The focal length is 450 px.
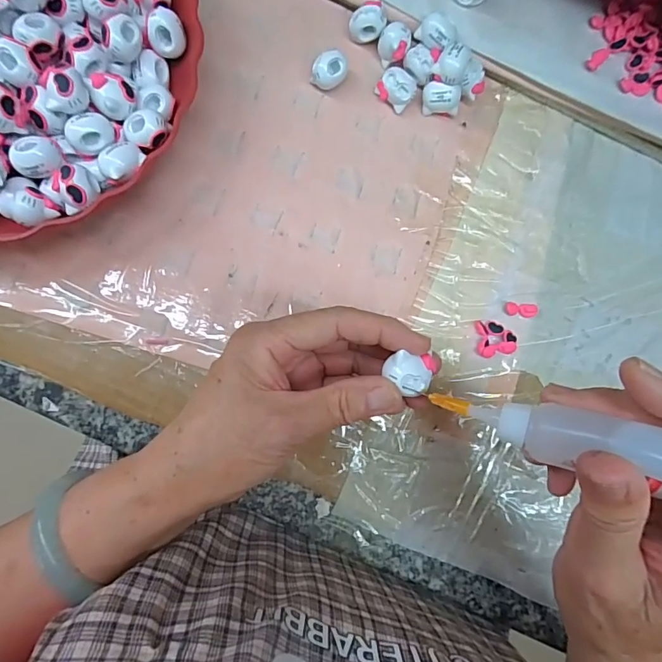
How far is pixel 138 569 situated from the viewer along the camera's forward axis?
0.20m

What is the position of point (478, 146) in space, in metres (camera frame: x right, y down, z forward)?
(0.108, -0.135, 0.327)

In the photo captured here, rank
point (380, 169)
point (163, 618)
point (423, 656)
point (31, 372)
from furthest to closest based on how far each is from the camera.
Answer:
point (380, 169) → point (31, 372) → point (423, 656) → point (163, 618)

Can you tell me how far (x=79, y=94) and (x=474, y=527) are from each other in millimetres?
360

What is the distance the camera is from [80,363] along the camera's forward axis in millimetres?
280

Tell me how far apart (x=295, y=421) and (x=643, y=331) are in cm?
28.4

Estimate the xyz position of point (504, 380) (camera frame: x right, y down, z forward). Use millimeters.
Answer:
(121, 35, 313)

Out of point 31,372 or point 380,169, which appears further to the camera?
point 380,169

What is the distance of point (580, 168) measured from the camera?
0.34m

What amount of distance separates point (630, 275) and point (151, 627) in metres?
0.37

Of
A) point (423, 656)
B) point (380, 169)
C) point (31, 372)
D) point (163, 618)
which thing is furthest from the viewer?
point (380, 169)

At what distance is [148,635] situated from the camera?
0.573 feet

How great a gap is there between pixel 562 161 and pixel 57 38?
1.133 ft

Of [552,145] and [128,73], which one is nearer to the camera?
[128,73]

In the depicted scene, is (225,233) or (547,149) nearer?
(225,233)

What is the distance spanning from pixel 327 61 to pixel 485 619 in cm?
38.9

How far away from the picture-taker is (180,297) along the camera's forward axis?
0.948 feet

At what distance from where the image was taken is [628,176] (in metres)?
0.34

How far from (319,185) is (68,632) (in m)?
0.27

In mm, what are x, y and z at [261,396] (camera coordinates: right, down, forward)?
(-31, 29, 197)

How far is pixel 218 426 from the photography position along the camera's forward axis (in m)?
0.19

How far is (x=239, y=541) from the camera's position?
10.53 inches

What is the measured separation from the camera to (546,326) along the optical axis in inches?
12.57
